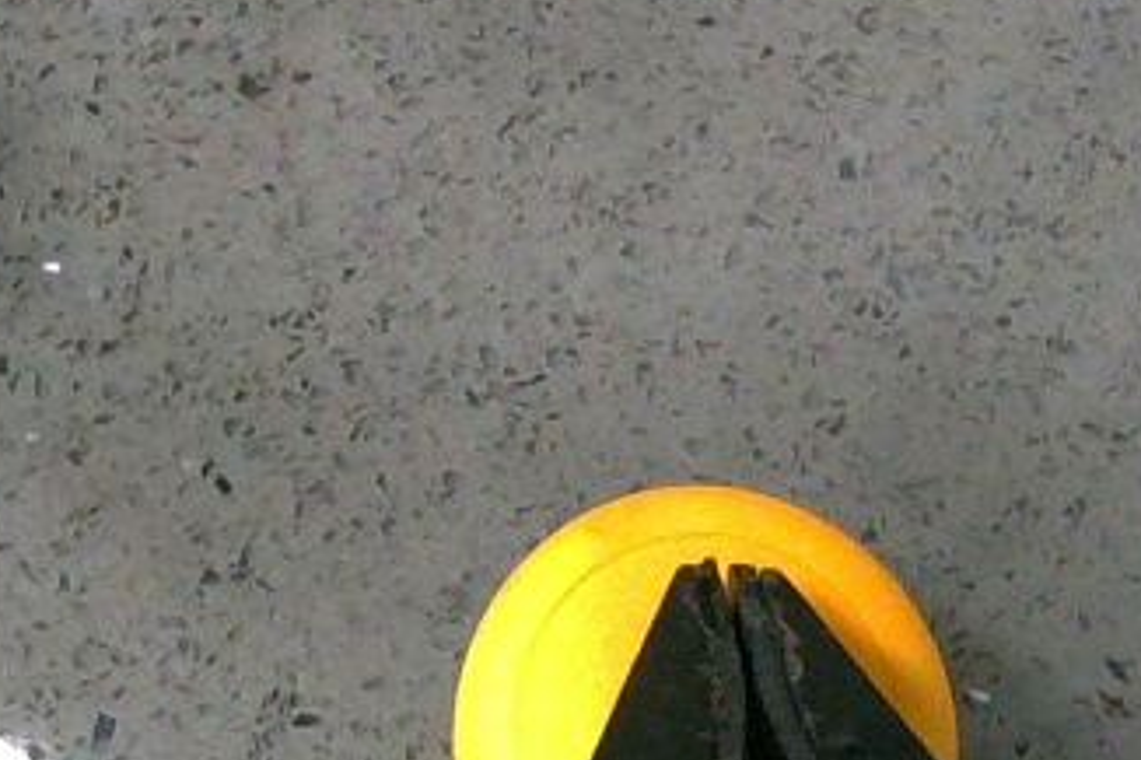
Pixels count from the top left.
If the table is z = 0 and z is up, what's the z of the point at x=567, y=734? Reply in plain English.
It's 7.6 cm up.
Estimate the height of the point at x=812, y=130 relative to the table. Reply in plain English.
It's 0.0 cm up.
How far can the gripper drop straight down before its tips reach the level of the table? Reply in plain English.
I'd estimate 8.2 cm.
